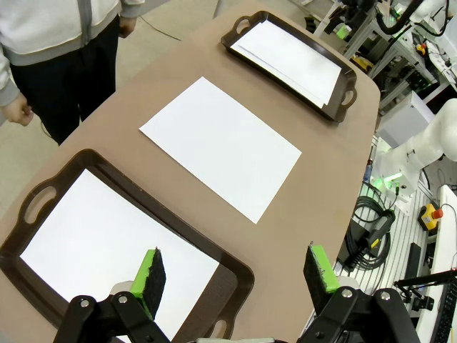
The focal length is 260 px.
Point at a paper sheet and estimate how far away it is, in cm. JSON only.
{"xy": [233, 153], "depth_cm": 52.9}
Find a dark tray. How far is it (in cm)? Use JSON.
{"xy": [227, 289], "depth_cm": 41.9}
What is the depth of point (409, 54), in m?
1.550
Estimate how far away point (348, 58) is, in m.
1.883
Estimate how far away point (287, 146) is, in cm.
57.6
